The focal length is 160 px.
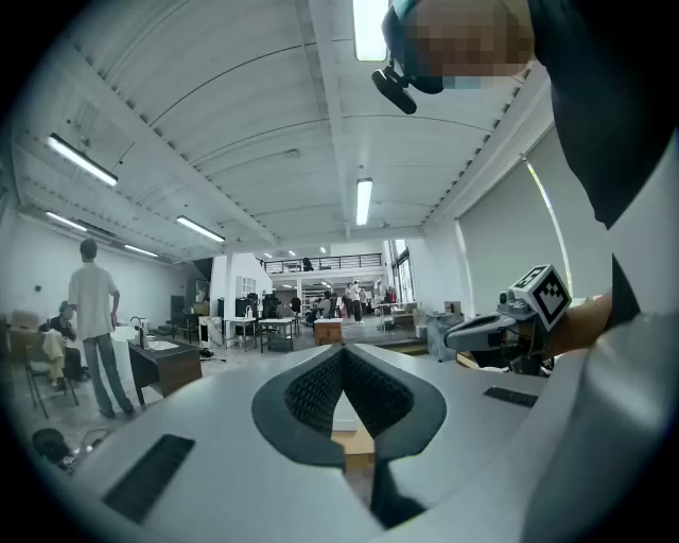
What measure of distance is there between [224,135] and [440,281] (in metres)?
4.474

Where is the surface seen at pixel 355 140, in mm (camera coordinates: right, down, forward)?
(184, -1444, 1544)

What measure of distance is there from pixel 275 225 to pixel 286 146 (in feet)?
6.906

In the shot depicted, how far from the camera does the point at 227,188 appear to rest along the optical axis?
2012mm

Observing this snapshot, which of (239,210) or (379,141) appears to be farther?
(239,210)

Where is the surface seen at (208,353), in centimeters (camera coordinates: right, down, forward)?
(-283.0, 188.0, 262.2)

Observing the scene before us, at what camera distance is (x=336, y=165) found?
1.734m

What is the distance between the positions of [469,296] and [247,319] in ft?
16.417

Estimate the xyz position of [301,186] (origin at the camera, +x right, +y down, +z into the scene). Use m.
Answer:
(-0.576, -1.228, 2.248)

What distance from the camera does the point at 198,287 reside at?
4382 millimetres

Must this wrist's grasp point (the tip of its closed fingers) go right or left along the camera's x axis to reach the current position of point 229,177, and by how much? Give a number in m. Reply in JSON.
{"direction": "left", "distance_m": 1.553}

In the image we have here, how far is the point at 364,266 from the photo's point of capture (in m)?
5.774

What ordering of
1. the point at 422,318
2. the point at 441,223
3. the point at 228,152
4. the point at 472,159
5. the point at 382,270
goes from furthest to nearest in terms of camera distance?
the point at 382,270
the point at 422,318
the point at 441,223
the point at 472,159
the point at 228,152

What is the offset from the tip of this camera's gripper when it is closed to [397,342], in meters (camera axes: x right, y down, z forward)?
(1.250, 1.599, 3.093)

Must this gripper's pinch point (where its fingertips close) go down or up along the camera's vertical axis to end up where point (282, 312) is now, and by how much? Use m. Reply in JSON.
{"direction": "down", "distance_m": 1.201}

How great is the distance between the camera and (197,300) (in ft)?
14.031

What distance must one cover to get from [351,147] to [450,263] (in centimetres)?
282.1

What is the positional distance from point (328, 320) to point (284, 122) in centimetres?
352.9

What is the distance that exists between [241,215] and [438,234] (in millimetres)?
4103

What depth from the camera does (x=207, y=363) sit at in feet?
7.648

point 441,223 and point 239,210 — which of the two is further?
point 441,223

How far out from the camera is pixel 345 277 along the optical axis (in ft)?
18.746

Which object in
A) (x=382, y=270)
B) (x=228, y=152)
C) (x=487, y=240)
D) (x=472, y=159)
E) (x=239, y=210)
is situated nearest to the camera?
(x=228, y=152)

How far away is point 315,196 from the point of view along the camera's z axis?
2550mm

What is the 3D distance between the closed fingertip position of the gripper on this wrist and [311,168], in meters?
2.290

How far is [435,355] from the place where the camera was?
8.087 ft

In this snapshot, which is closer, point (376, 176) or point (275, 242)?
point (376, 176)
